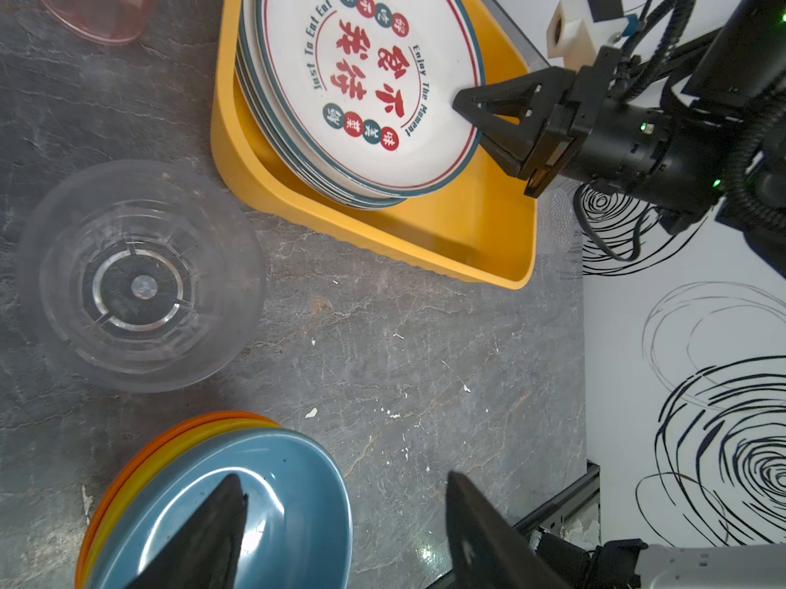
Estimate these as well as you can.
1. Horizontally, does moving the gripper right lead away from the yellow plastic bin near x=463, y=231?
No.
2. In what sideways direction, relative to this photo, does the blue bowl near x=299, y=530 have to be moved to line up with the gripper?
right
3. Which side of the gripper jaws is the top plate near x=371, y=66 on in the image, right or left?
right
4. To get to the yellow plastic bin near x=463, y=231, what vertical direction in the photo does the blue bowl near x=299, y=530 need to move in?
up
